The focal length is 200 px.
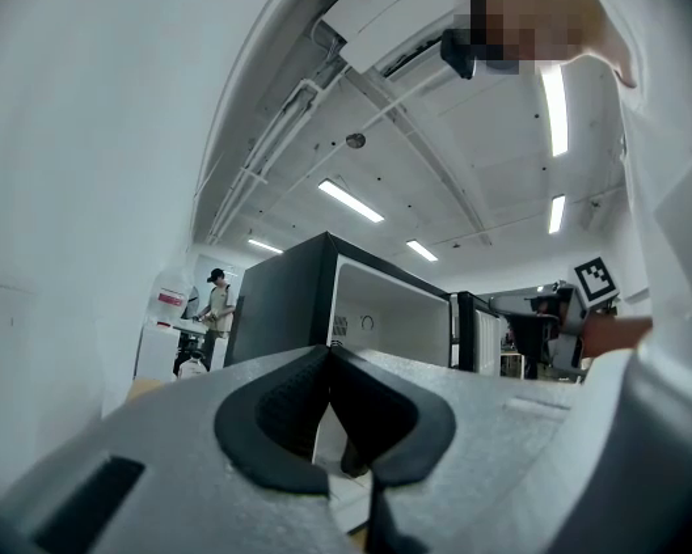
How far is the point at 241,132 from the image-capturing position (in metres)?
2.025

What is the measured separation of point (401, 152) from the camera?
252.0 centimetres

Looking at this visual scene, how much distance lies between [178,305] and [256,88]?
91.93 inches

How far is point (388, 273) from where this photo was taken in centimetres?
30.6

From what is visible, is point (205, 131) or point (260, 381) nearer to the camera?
point (260, 381)

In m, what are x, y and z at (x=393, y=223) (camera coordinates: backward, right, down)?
(-4.308, 1.092, -1.195)

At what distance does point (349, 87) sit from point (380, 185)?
176.4cm

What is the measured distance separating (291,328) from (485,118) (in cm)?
304.6

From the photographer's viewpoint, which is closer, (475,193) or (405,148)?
(405,148)

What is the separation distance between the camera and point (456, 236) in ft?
14.518

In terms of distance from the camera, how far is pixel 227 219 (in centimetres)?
338.0

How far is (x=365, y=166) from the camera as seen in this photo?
287.7 cm

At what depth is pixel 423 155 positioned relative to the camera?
2345 mm

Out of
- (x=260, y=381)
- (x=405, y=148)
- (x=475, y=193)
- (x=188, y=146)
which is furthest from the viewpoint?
(x=475, y=193)

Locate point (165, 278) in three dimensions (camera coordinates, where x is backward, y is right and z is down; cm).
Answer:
(-122.0, -141.7, 5.3)

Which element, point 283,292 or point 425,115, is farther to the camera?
point 425,115

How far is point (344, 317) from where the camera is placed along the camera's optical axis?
519mm

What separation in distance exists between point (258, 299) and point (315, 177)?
334.6 centimetres

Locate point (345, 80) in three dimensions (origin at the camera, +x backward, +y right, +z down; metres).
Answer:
(-1.519, 0.038, -2.092)

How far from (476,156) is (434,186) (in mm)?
902

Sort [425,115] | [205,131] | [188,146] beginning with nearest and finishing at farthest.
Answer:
[188,146] → [205,131] → [425,115]

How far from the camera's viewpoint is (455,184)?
8.932 feet

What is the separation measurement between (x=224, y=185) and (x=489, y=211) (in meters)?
5.105
